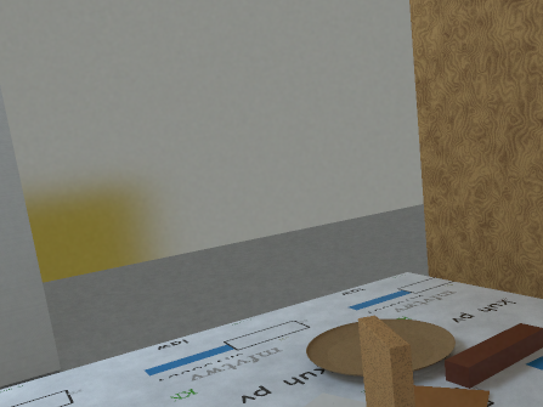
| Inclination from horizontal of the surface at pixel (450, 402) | 0 degrees |
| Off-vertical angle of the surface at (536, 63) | 0 degrees |
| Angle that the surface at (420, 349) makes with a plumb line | 90 degrees |
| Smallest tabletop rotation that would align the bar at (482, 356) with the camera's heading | 57 degrees |
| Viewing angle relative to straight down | 84 degrees |
